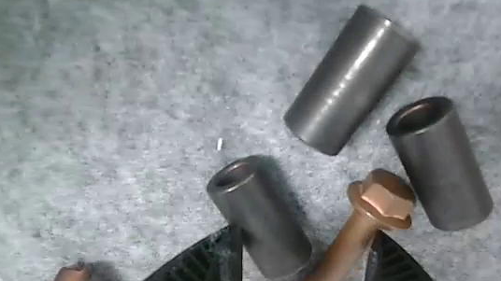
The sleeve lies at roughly 0.116 meters from the camera.
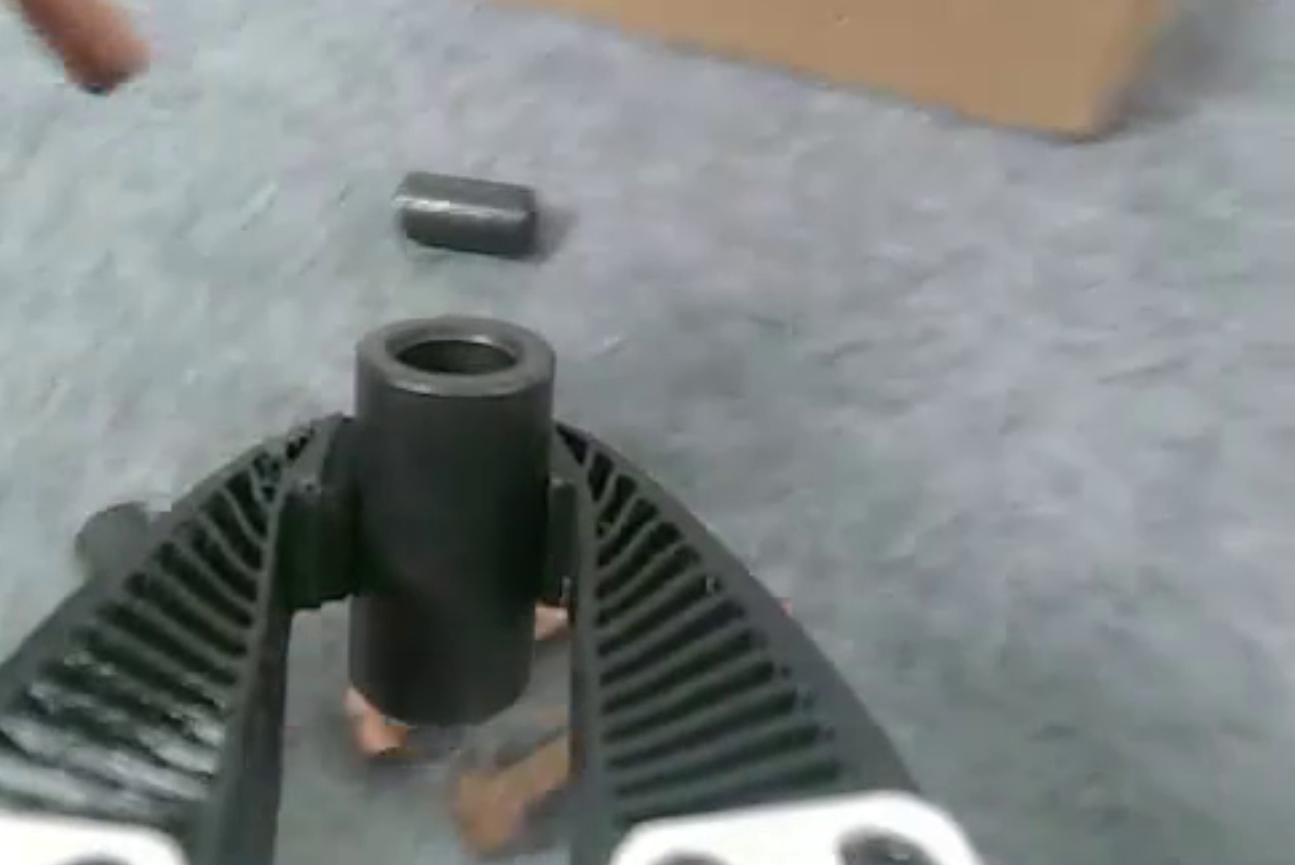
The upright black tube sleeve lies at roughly 0.120 meters from the camera.
